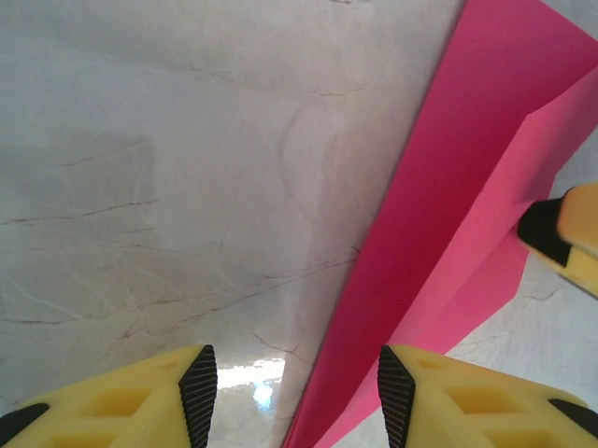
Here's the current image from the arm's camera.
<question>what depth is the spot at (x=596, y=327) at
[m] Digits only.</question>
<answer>0.215</answer>
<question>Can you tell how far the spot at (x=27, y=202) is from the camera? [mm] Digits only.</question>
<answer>78</answer>
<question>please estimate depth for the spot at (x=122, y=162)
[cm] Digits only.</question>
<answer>8.6</answer>
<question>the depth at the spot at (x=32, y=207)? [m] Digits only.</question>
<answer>0.079</answer>
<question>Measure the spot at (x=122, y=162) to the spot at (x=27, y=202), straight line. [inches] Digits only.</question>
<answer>0.8</answer>
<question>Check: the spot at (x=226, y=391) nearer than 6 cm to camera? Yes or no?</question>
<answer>no</answer>
